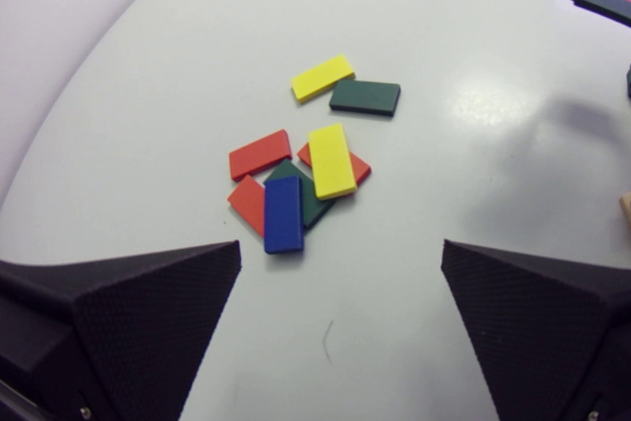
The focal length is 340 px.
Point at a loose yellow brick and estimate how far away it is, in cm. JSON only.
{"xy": [322, 77], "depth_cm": 22.4}
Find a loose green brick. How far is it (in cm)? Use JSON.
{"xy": [365, 98], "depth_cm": 20.5}
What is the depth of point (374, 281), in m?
0.158
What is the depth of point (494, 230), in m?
0.152
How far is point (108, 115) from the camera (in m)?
0.309
